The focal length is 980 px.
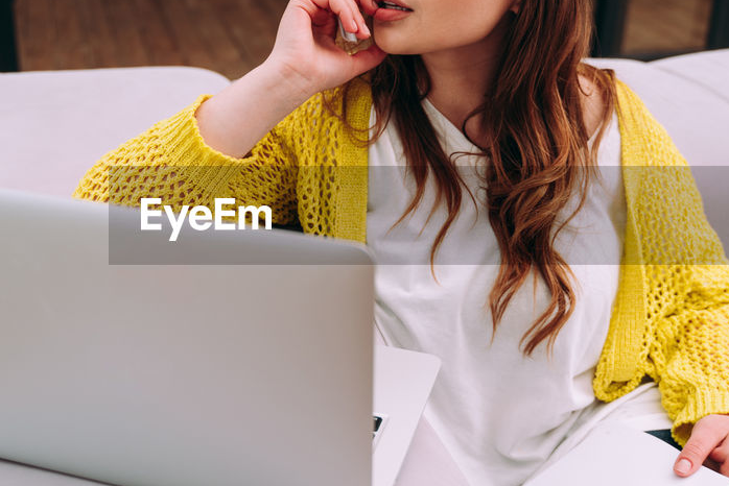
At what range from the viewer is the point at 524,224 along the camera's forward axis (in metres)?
1.09

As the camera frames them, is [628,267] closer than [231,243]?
No

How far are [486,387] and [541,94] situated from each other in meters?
0.34

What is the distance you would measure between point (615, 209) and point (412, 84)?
287 mm

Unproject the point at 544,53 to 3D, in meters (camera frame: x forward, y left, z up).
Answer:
(1.09, -0.20, 0.21)

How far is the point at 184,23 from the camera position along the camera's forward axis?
402 cm

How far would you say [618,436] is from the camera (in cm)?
103

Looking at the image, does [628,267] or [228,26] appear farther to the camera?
[228,26]

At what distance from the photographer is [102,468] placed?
0.79m

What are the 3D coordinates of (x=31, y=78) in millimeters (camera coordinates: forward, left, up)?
(1521, 529, 261)

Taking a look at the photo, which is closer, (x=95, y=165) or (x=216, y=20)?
(x=95, y=165)

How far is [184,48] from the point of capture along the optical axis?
3.73 metres

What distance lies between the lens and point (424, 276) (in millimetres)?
1123

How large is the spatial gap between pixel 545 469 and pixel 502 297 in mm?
193

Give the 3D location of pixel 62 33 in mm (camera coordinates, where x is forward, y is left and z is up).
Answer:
(3823, 1207, 836)

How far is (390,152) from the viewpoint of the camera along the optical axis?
3.73ft

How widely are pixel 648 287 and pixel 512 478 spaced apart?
0.27 metres

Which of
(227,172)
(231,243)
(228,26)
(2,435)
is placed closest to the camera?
(231,243)

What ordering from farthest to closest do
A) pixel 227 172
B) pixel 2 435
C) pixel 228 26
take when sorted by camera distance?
pixel 228 26 > pixel 227 172 > pixel 2 435

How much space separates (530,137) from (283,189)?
0.30 metres

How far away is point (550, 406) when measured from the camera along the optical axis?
1.14 m

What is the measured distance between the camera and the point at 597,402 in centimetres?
118

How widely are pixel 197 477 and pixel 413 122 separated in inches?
20.6
